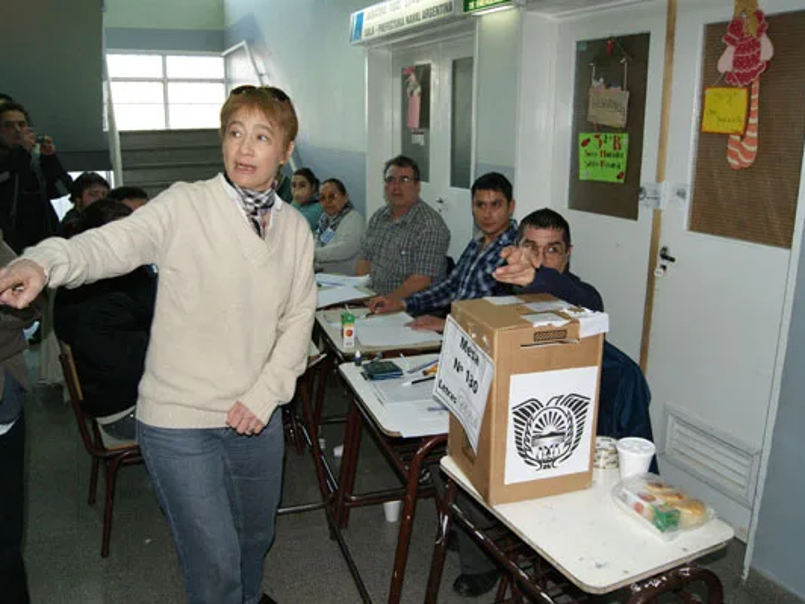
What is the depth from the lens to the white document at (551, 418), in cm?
138.7
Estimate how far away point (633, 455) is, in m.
1.489
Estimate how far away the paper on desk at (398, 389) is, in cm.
212.1
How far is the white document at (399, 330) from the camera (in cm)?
275.0
